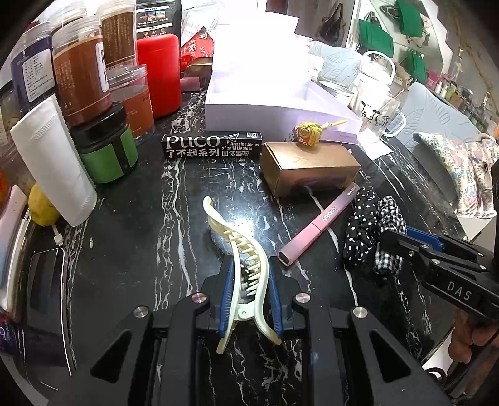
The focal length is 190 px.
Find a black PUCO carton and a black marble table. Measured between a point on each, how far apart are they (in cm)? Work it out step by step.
Black PUCO carton: at (212, 145), depth ~ 20.7 cm
Black marble table: at (140, 250), depth ~ 14.0 cm
Gap across the image ~ 11.8 cm
Depth gap = 20.7 - 14.0 = 6.7 cm
Total distance = sqrt(gap across the image**2 + depth gap**2) = sqrt(11.8**2 + 6.7**2) = 13.6 cm
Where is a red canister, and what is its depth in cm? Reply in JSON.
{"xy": [159, 72], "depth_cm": 21.8}
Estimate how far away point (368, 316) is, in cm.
5.9
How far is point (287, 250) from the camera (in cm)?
13.9
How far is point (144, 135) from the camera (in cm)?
22.8
